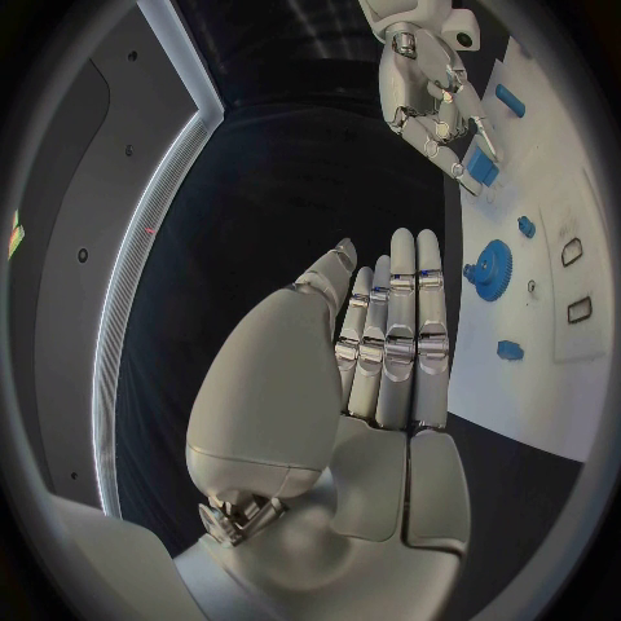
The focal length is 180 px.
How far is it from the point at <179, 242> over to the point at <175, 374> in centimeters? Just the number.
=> 56.2
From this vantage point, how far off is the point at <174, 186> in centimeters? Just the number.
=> 85.3
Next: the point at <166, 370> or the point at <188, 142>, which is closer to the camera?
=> point at <166, 370>
